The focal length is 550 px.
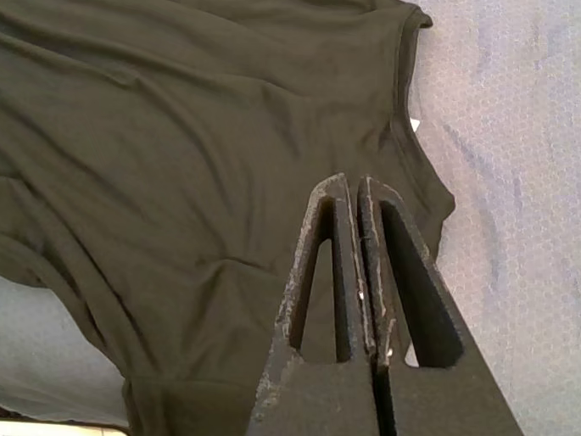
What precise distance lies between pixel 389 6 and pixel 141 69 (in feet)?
0.733

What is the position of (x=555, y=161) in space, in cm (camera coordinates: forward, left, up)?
(41.9, -20.8, 4.4)

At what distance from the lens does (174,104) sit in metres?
0.436

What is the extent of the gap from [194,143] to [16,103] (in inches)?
6.00

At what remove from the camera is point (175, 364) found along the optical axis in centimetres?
37.7

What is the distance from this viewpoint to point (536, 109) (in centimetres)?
43.8

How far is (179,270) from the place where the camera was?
1.279 ft

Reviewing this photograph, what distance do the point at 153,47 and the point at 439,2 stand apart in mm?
259

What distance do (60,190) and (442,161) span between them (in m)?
0.293

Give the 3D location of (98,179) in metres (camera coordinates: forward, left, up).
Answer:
(0.415, 0.145, 0.029)

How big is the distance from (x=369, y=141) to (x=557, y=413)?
0.755ft

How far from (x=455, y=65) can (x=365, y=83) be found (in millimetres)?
87

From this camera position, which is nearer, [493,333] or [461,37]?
[493,333]

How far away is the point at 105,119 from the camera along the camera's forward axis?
1.434 feet

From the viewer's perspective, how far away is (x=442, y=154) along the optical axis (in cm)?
42.8

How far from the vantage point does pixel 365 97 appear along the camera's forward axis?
0.431 meters

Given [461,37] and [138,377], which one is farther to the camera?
[461,37]

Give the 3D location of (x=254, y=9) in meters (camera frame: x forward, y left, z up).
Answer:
(0.482, 0.033, 0.186)

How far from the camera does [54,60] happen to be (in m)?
0.457

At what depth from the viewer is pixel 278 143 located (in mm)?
417
